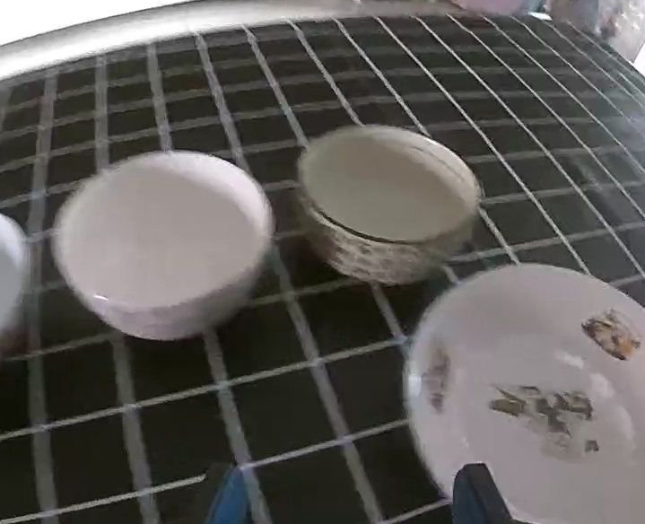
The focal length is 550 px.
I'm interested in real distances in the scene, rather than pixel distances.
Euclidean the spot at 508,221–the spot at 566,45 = 38.8cm
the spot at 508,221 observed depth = 37.4cm
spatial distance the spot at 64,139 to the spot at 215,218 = 19.7cm
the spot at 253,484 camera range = 23.9cm
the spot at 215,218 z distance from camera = 30.1cm
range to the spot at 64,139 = 40.3cm
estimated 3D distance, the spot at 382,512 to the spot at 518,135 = 34.5cm
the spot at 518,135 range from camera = 45.1cm
